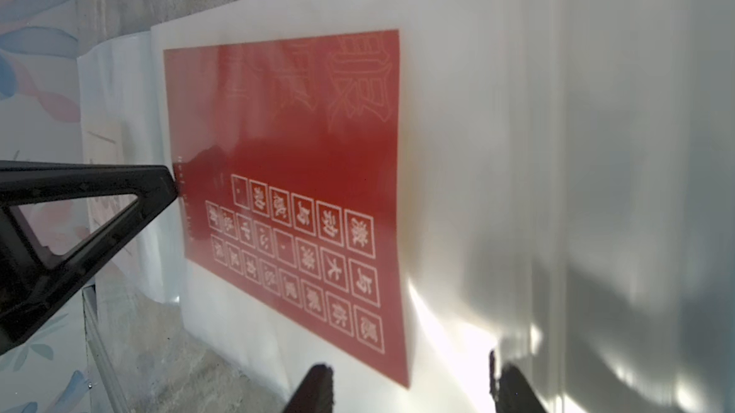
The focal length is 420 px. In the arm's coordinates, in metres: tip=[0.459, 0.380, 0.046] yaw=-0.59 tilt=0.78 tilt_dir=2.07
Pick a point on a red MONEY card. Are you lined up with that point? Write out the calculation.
Red MONEY card: pixel (282, 113)
Going straight down, the gripper lands at: (479, 344)
Error right in the picture ≈ -0.080 m
Error up in the picture ≈ 0.053 m
Picture right, in the arm's axes = (cos(yaw), sin(yaw)) = (cos(-0.59), sin(-0.59)) = (0.831, -0.556)
Picture up, in the arm's axes = (-sin(yaw), cos(yaw)) = (0.556, 0.831)
Move = error right · picture right + error up · picture up = -0.080 · (0.831, -0.556) + 0.053 · (0.556, 0.831) = (-0.037, 0.089) m
Target = tip + move = (0.459, 0.380) + (-0.037, 0.089) = (0.422, 0.469) m
Distance to move = √((-0.037)² + 0.089²) = 0.096 m
Lined up (within 0.02 m)? 0.096 ≥ 0.02, so no
